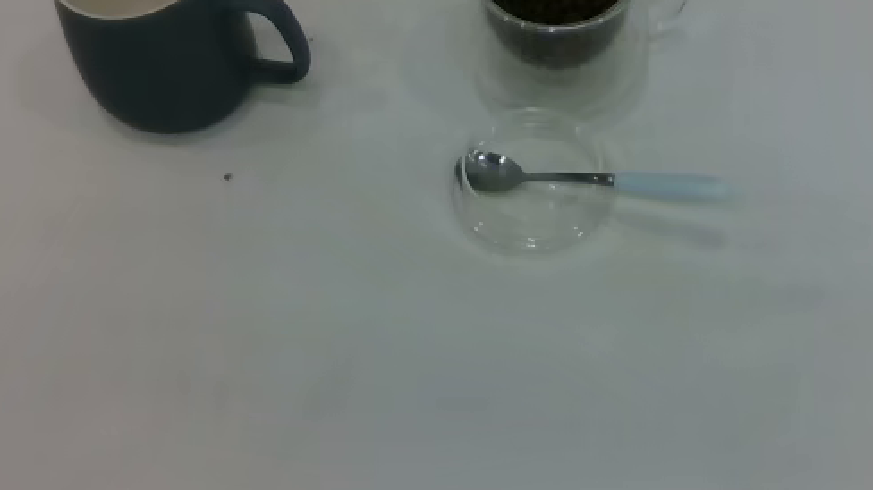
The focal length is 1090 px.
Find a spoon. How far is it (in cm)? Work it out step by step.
Location: (491, 172)
Endpoints: (460, 169), (723, 198)
Size in pixels = √((723 - 460)² + (198 - 169)²) = 265 px
True size ≈ 13.7 cm
Distance from the camera = focal length · true size / size in pixels = 1090 · 13.7 / 265 = 56.4 cm
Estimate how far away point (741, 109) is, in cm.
58.8
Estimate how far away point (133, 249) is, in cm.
54.5
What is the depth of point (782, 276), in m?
0.534
